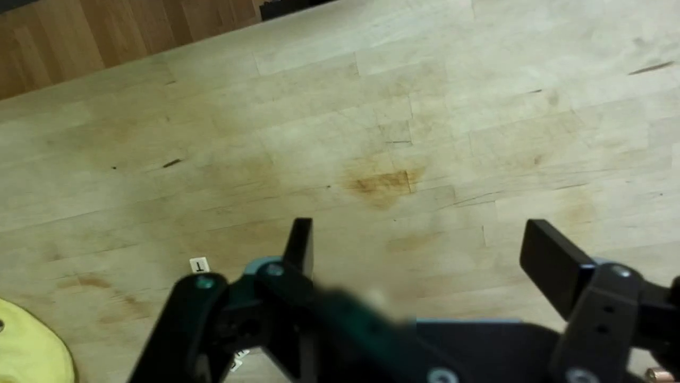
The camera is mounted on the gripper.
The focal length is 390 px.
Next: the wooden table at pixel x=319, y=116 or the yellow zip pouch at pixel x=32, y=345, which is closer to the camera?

wooden table

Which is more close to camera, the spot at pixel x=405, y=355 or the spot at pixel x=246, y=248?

spot at pixel x=405, y=355

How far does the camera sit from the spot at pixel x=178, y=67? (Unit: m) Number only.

0.376

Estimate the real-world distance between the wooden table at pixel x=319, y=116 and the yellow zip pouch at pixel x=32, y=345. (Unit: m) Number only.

0.477

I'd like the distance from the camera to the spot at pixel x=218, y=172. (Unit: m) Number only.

0.402

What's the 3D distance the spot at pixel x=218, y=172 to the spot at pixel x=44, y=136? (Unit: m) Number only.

0.200

